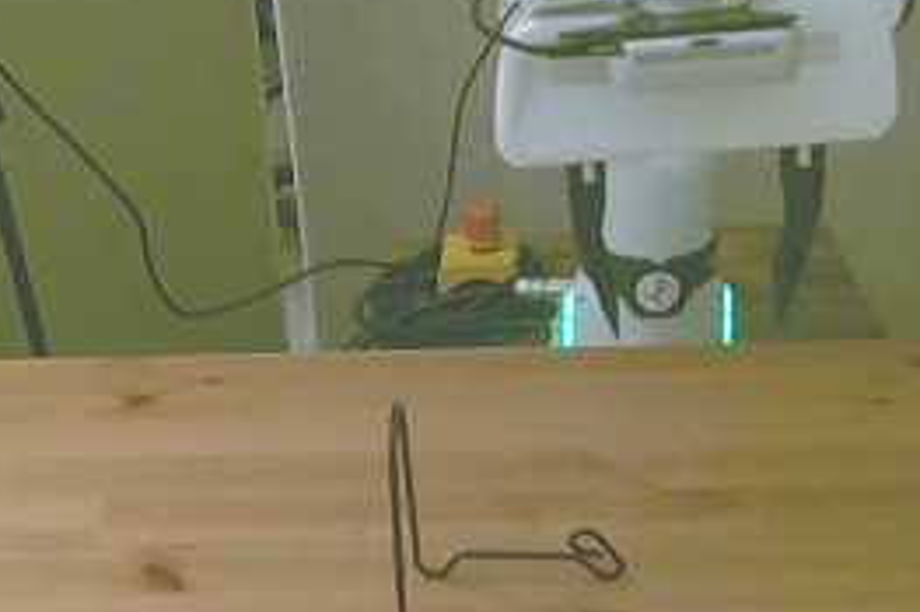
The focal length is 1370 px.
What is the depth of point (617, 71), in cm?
68.1
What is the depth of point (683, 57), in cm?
67.6
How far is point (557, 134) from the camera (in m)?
0.693
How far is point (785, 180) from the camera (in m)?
0.704
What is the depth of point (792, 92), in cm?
67.8
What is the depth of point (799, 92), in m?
0.678
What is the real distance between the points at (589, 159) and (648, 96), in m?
0.044
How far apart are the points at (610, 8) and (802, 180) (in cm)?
13.5
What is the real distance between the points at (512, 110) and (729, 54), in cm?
10.9
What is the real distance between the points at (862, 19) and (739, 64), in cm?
6.0
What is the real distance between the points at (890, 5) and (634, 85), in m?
0.126
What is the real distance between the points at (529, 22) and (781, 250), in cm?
17.8
